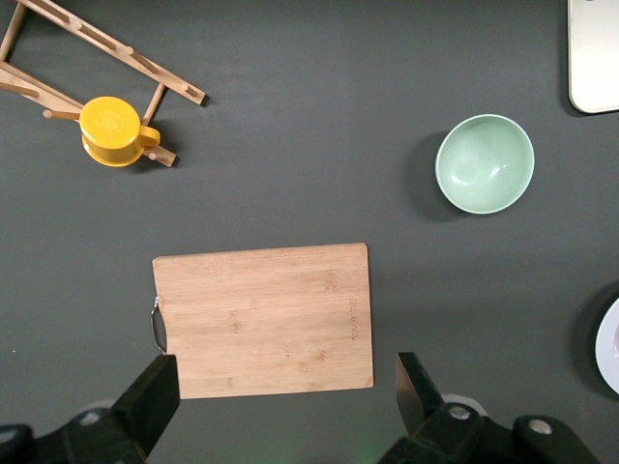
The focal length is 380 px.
The range from the camera to the spot at <17, 346> is 62 cm.
From the viewpoint of this photo, the spot at <217, 228> is 58 cm away.
The camera is separated from the spot at <114, 263> by 59 cm.
The camera is separated from the spot at <282, 60> by 54 cm.
From the lens, the spot at <486, 381> is about 62 cm away.
